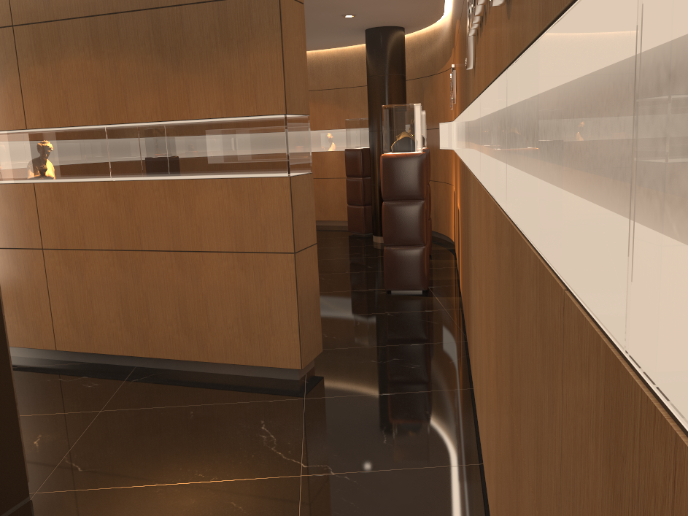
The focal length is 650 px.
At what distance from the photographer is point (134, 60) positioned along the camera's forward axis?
14.8 feet

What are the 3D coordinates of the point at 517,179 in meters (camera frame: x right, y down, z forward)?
(0.42, -0.19, 1.58)

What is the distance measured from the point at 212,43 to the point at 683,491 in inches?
168

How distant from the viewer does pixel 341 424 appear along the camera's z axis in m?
3.87

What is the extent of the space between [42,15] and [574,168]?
481 cm

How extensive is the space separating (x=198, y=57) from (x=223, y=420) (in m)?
2.38

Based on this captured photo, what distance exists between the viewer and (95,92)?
466 centimetres

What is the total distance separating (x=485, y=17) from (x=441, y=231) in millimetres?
8020

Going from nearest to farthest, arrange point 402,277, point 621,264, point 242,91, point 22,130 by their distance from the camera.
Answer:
point 621,264 < point 242,91 < point 22,130 < point 402,277

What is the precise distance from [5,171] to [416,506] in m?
4.07

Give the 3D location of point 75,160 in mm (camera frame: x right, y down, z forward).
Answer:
(-1997, -722, 4835)

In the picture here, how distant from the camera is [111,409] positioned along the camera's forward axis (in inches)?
167

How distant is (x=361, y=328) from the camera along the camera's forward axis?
5795mm

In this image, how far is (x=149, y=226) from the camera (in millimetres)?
4724

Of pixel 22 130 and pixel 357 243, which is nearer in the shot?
pixel 22 130

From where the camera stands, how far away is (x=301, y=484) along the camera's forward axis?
3.21 m

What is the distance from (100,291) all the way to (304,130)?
2019 mm

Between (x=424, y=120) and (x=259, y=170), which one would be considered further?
(x=424, y=120)

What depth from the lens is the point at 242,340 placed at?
465cm

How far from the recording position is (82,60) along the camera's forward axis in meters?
4.64

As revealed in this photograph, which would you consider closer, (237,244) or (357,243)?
(237,244)

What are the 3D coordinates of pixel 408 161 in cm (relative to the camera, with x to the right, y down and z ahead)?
(67, -100, 672)

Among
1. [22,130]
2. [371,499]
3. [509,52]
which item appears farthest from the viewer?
[22,130]
